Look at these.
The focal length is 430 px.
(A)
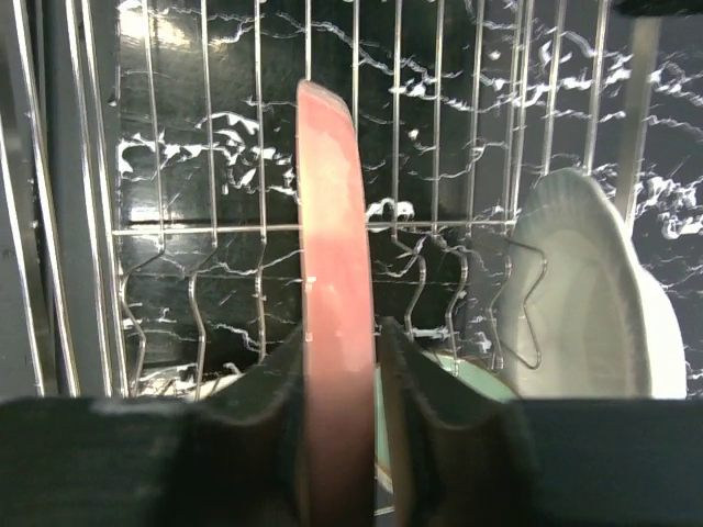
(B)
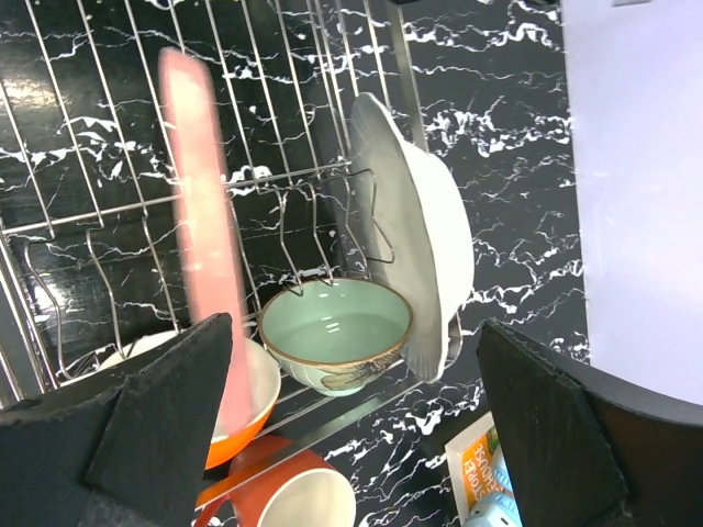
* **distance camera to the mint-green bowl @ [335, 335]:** 35 cm.
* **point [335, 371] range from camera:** 29 cm.
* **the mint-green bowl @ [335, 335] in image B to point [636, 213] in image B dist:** 50 cm.
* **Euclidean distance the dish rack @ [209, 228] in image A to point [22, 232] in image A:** 11 cm.
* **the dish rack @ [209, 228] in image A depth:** 29 cm.
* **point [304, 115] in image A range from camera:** 12 cm.
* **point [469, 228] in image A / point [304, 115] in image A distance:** 26 cm.
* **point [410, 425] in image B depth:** 50 cm.
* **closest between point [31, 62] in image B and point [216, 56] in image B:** Point [31, 62] in image B.
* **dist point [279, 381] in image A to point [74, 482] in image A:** 6 cm.
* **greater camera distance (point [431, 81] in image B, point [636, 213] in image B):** Point [636, 213] in image B.
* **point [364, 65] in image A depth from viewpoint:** 30 cm.
